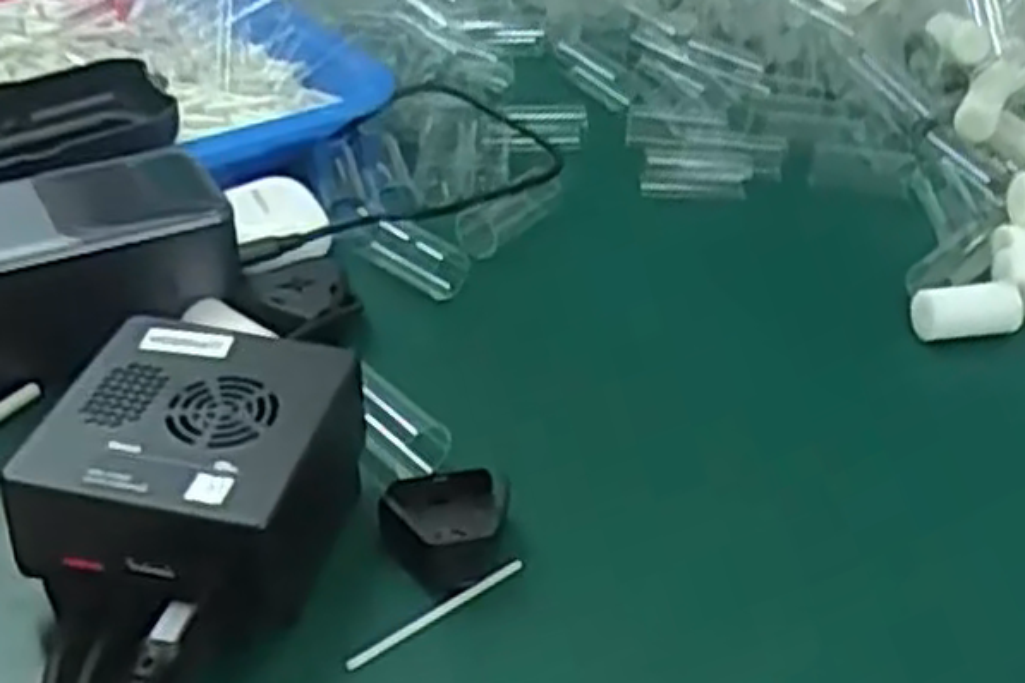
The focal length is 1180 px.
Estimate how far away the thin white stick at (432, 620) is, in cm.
33.9
